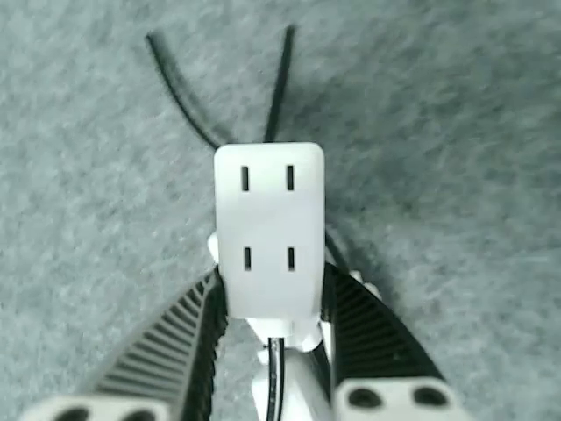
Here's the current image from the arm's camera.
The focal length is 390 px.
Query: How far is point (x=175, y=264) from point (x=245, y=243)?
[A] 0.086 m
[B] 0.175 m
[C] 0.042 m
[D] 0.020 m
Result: A
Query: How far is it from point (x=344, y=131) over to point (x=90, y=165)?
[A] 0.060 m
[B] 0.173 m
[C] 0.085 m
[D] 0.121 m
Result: D
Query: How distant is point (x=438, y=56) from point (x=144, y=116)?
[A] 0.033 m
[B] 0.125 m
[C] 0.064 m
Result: B
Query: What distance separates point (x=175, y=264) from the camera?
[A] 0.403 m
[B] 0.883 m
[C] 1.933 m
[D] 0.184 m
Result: D
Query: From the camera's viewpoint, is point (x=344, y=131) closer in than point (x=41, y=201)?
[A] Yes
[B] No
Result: A
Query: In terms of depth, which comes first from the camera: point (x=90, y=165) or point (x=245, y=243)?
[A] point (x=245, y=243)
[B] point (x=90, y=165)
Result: A
